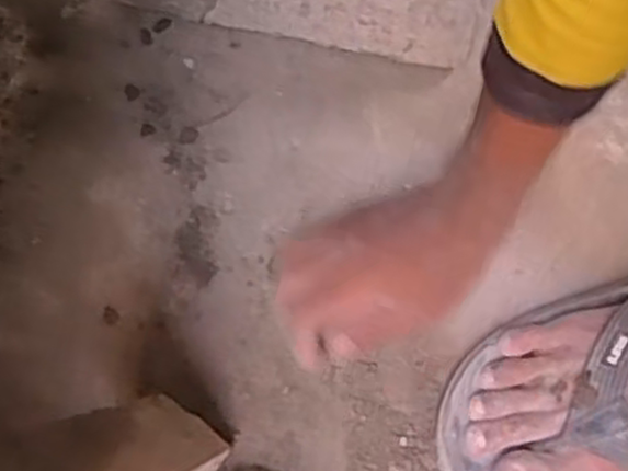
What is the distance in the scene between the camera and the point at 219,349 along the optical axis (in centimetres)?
51.7

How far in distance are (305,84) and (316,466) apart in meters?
0.275

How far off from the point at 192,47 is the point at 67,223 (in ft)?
0.546

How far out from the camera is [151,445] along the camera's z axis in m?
0.398

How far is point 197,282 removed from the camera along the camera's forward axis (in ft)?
1.754

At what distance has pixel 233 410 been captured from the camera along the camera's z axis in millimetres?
500

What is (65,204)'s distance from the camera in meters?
0.563

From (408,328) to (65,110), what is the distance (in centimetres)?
30.4

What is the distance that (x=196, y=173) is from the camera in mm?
567

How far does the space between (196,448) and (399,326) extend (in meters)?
0.132

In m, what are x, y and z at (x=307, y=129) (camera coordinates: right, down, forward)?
(-0.005, -0.077, 0.584)

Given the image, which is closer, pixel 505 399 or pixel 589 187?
pixel 505 399

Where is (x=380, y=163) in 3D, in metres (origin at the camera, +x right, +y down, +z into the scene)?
(0.047, -0.051, 0.572)

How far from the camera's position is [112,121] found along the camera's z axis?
0.586m

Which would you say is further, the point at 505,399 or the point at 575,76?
the point at 505,399

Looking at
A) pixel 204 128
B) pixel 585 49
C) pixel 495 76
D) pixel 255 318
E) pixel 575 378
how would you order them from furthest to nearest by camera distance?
pixel 204 128 → pixel 255 318 → pixel 575 378 → pixel 495 76 → pixel 585 49

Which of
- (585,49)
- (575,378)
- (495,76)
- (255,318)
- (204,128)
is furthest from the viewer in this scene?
(204,128)

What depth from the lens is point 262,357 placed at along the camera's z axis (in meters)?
0.515

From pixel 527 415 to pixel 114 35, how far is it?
40.6 centimetres

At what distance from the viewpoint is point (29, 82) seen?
598mm

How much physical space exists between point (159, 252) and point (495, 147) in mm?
241

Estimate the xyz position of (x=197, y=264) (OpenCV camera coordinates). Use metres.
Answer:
(-0.078, 0.019, 0.539)
